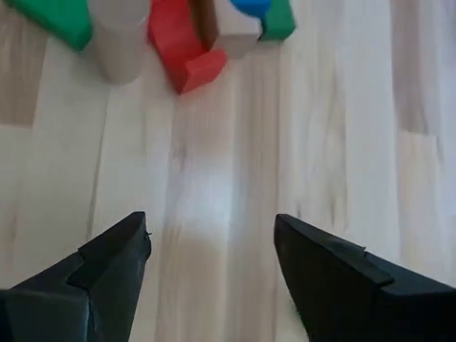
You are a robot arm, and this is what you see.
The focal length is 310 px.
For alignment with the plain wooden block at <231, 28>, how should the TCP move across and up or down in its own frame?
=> 0.019 m right; 0.073 m up.
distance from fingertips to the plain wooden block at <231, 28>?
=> 0.143 m.
